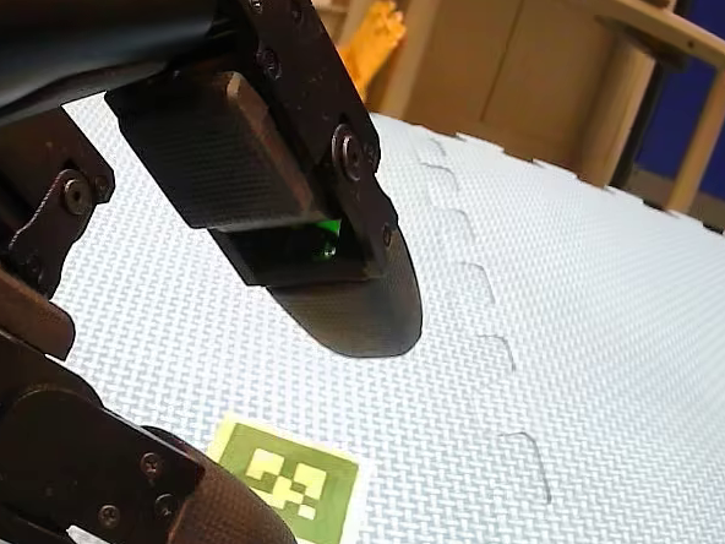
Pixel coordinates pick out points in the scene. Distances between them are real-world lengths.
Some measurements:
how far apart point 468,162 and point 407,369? 23.3cm
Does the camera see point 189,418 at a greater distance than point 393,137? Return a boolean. false
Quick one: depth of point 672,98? 244.7cm
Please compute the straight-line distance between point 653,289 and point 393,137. 17.2cm
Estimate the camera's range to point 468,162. 47.6cm
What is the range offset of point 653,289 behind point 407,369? 13.1cm
